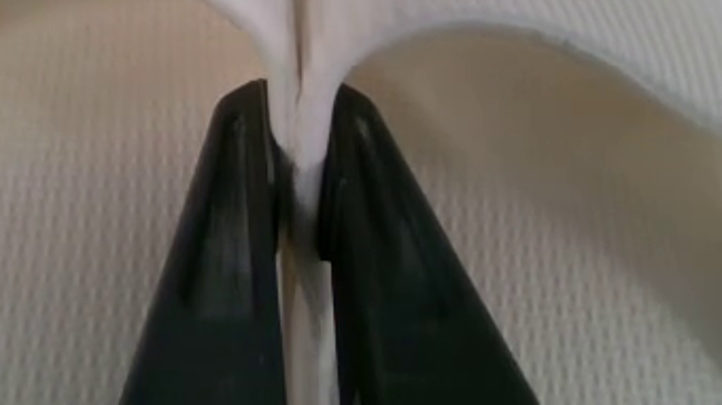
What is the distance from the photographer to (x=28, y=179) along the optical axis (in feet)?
0.62

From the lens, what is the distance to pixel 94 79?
197 mm

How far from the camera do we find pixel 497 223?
0.626ft

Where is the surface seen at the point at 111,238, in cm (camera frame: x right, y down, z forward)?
(-6.9, 1.0, 18.6)

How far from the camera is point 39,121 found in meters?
0.19

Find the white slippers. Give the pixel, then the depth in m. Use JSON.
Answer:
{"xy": [13, 164], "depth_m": 0.189}

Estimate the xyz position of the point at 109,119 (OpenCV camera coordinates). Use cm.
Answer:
(-7.4, -2.4, 19.6)

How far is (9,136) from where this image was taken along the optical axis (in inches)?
7.50

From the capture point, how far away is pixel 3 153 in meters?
0.19

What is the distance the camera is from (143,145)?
0.637ft

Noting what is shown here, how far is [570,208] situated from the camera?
194mm
